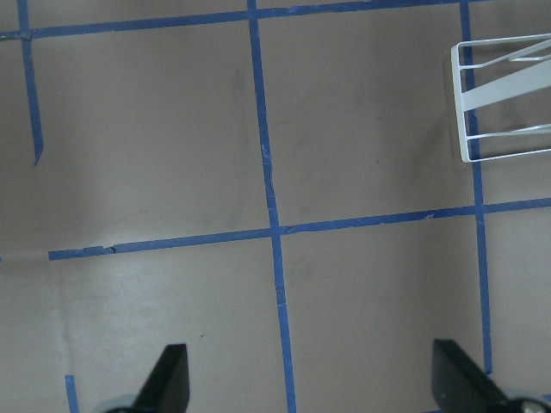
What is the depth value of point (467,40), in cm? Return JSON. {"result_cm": 44.8}
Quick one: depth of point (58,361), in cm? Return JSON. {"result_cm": 44.6}
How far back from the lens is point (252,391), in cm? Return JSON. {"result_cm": 46.0}
